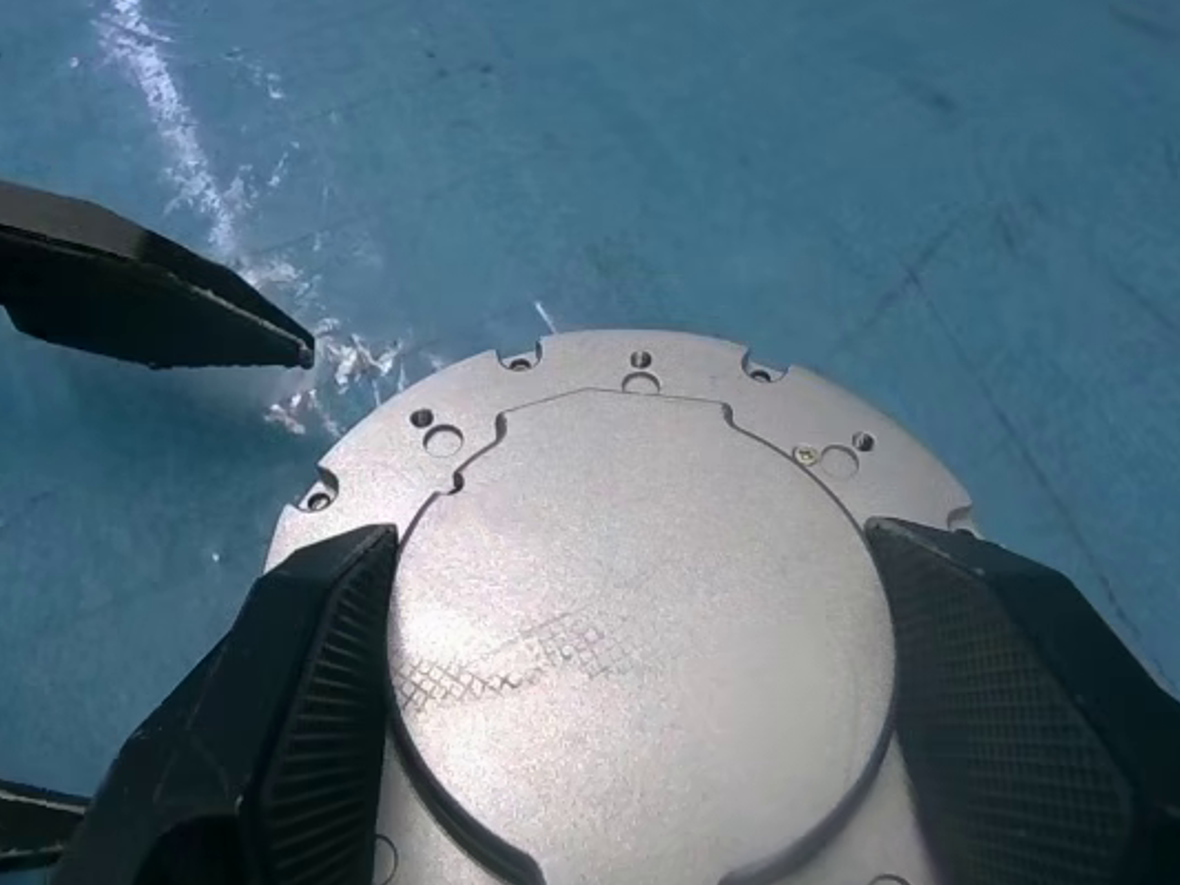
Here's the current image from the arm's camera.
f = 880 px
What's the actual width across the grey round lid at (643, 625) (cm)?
7.4 centimetres
